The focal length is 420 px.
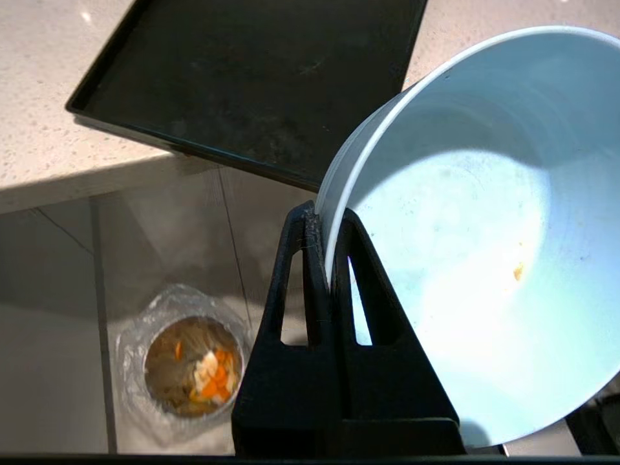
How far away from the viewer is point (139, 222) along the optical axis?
114.3cm

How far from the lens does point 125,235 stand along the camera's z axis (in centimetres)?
112.7

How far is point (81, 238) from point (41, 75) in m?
0.689

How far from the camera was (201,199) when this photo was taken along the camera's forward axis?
3.892 feet

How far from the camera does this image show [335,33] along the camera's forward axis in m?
0.377

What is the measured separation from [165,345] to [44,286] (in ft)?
0.816

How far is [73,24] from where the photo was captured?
1.193ft

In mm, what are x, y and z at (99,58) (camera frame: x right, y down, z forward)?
(-170, -140, 329)

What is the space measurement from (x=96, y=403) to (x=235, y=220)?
22.11 inches

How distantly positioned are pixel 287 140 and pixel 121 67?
15.5cm

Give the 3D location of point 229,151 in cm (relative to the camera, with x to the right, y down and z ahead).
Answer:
(-6.2, -6.1, 31.7)

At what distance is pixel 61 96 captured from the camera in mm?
334

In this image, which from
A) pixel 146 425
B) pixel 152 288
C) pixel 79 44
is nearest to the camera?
pixel 79 44

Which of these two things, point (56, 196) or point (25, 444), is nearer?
point (56, 196)

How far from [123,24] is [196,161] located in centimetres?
13.5

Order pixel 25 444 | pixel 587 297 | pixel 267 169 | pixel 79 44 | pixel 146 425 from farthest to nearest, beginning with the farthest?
pixel 146 425 > pixel 25 444 > pixel 79 44 > pixel 267 169 > pixel 587 297

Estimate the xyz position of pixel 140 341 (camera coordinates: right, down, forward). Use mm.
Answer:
(-311, 200, 748)

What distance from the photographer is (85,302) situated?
88.8cm

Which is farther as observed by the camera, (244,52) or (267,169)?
(244,52)

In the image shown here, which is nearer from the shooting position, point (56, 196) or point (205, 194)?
point (56, 196)

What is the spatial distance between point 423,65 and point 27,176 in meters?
0.340

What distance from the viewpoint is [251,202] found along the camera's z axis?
119.8 cm

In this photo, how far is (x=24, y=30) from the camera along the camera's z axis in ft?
1.170
